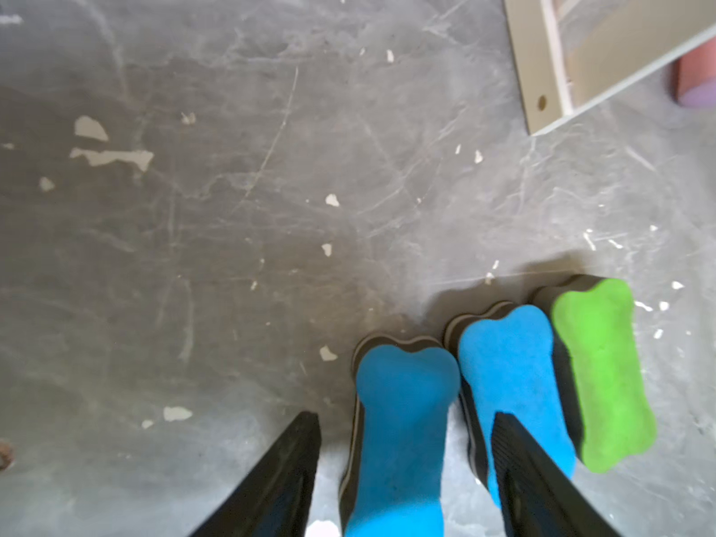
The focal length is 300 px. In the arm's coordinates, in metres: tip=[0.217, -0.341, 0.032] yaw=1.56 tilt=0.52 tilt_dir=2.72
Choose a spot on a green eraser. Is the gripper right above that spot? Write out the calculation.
Green eraser: at (601, 367)
Going straight down, the gripper lands at: (395, 416)
Gap right in the image ~ 0.083 m
Gap up in the image ~ 0.010 m
Image right, in the arm's axes = (cos(yaw), sin(yaw)) = (cos(1.56), sin(1.56)) = (0.011, 1.000)
Image up, in the arm's axes = (-sin(yaw), cos(yaw)) = (-1.000, 0.011)
Move = gap right * image right + gap up * image up = 0.083 * (0.011, 1.000) + 0.010 * (-1.000, 0.011) = (-0.009, 0.083) m
New position = tip + move = (0.217, -0.341) + (-0.009, 0.083) = (0.208, -0.258) m
Distance to move = sqrt((-0.009)**2 + 0.083**2) = 0.083 m
Lined up (within 0.02 m)? 0.083 >= 0.02, so no
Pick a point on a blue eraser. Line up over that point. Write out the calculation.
Blue eraser: at (406, 372)
Going straight down, the gripper lands at: (395, 416)
Gap right in the image ~ 0.004 m
Gap up in the image ~ 0.014 m
Image right, in the arm's axes = (cos(yaw), sin(yaw)) = (cos(1.56), sin(1.56)) = (0.011, 1.000)
Image up, in the arm's axes = (-sin(yaw), cos(yaw)) = (-1.000, 0.011)
Move = gap right * image right + gap up * image up = 0.004 * (0.011, 1.000) + 0.014 * (-1.000, 0.011) = (-0.014, 0.004) m
New position = tip + move = (0.217, -0.341) + (-0.014, 0.004) = (0.203, -0.337) m
Distance to move = sqrt((-0.014)**2 + 0.004**2) = 0.015 m
Lined up already (within 0.02 m)? 0.015 < 0.02, so yes
